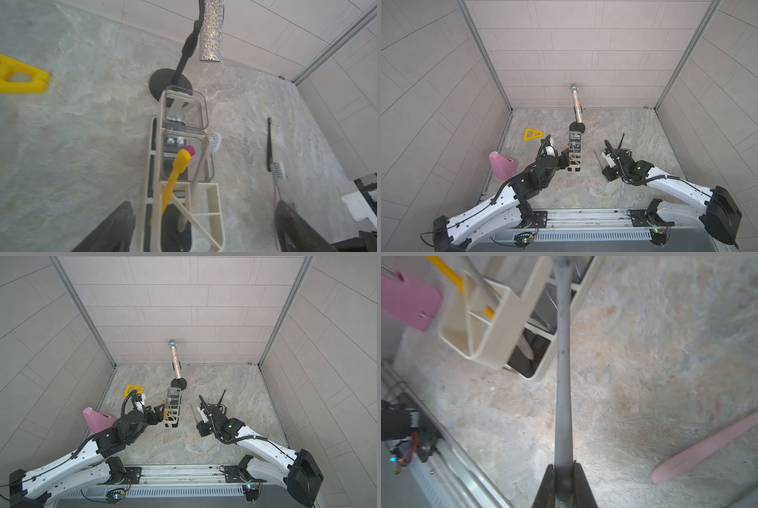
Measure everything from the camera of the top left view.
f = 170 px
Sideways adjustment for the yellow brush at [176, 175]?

30 mm left

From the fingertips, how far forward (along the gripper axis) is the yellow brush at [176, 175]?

67 mm

